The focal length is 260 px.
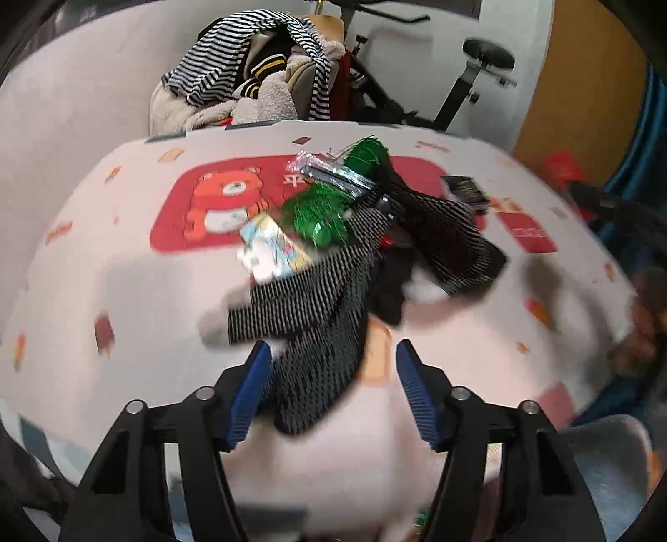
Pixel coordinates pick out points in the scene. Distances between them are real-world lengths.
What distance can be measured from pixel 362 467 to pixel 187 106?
918 millimetres

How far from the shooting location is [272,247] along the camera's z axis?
0.21 m

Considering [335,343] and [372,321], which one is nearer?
[335,343]

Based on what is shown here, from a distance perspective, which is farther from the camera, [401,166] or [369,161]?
[401,166]

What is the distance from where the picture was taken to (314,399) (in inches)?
5.00

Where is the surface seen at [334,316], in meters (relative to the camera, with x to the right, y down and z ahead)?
(0.002, 0.023, 0.150)

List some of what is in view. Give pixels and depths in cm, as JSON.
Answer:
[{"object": "small black packet", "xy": [465, 189], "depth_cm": 26.0}, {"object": "colourful wrapper", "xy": [271, 245], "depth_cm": 20.6}, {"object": "table", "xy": [124, 300], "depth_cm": 16.2}, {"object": "black dotted glove", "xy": [316, 334], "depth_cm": 14.6}]

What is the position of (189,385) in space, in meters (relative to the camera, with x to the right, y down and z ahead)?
(-0.089, 0.067, 0.132)

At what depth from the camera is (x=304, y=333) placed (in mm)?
147

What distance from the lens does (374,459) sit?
0.381 feet

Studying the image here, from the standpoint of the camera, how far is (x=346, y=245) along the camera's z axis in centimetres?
17.0

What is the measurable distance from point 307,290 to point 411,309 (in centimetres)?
7.7

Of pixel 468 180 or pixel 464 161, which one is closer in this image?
pixel 468 180

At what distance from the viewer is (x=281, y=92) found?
48.4cm

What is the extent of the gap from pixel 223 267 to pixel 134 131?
93.1cm

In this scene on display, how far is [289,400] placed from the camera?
126 mm

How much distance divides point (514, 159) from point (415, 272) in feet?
1.79

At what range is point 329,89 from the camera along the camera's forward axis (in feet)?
2.08
